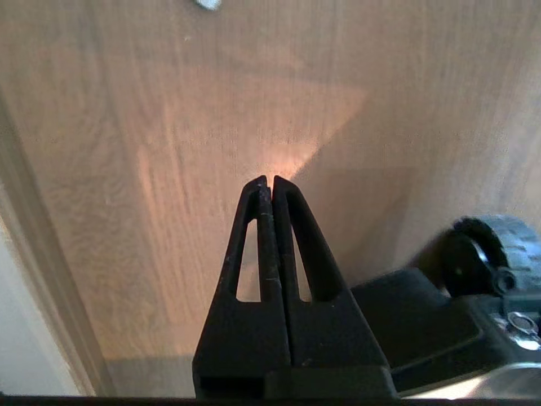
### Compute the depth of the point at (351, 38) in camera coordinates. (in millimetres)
Approximately 402 millimetres

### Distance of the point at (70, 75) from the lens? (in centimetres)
Approximately 38.2 centimetres

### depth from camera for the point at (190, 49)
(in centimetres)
Approximately 38.7 centimetres

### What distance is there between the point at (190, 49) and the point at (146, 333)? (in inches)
Approximately 19.0 inches

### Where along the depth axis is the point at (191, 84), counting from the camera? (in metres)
Approximately 0.407 metres

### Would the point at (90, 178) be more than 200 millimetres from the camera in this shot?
Yes

